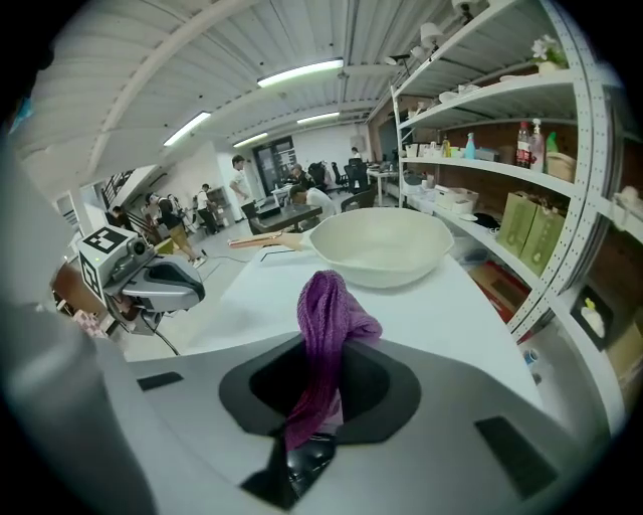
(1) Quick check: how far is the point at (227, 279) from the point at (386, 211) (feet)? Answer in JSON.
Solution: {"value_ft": 7.5}
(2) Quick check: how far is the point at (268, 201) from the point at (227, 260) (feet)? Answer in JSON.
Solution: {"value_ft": 13.0}
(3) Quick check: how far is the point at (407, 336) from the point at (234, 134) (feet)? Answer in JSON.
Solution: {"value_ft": 20.7}
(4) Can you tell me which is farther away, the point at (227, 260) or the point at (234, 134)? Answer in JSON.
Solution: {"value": "point at (234, 134)"}
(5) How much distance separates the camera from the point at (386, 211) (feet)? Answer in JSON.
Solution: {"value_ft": 1.3}
